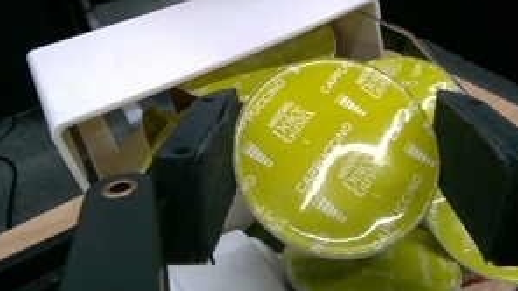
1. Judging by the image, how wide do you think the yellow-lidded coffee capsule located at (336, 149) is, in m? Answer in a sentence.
The span of the yellow-lidded coffee capsule located at (336, 149) from edge to edge is 0.045 m.
